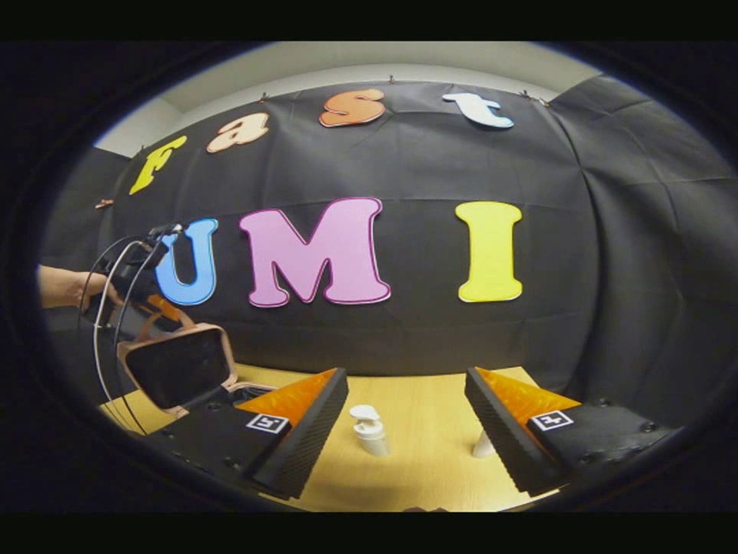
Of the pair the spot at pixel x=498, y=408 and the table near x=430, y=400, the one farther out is the table near x=430, y=400.
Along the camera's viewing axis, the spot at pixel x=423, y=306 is 52.3 cm out.
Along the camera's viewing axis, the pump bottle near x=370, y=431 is 27.8 cm out.
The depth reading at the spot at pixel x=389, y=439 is 34.6 cm.
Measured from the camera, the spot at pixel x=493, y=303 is 50.2 cm away.
